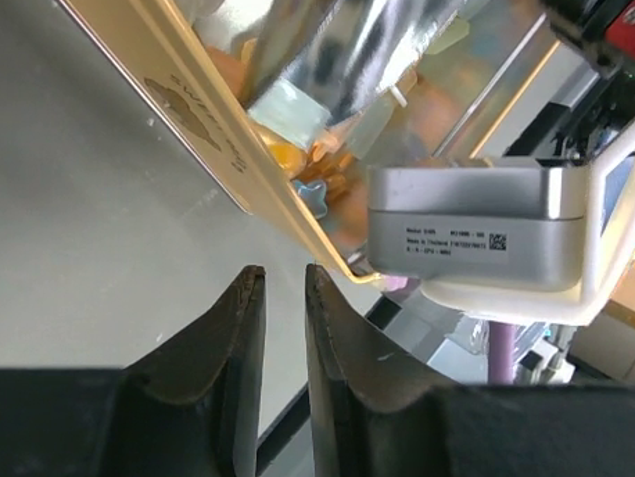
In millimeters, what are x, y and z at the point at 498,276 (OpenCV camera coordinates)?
(31, 6, 95)

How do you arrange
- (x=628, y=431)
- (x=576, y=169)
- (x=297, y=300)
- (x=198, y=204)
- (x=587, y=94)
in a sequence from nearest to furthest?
1. (x=628, y=431)
2. (x=576, y=169)
3. (x=198, y=204)
4. (x=297, y=300)
5. (x=587, y=94)

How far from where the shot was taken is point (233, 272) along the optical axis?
0.762ft

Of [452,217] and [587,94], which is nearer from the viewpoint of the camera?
[452,217]

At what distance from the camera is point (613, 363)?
436.3 cm

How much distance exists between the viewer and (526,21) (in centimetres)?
21.1

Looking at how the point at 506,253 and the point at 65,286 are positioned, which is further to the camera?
the point at 65,286

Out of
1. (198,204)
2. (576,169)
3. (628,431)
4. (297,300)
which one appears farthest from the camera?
(297,300)

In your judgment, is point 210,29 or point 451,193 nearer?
point 451,193

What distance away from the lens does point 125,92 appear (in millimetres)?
151

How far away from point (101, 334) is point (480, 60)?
0.585ft

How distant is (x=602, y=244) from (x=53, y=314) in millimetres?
155

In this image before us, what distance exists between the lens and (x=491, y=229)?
0.093 m

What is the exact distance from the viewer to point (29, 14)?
121 mm

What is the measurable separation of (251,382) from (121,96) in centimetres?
9.5

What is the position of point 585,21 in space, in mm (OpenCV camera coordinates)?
(45, -36, 92)

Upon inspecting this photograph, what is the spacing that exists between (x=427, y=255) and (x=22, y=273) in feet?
0.393

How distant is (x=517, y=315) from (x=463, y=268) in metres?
0.015

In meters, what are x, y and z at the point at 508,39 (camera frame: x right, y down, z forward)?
(0.074, -0.078, 0.212)

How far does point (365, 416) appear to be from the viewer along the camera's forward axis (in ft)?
0.146

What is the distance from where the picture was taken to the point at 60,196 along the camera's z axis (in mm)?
151

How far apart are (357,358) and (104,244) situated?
116mm

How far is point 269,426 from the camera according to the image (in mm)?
339
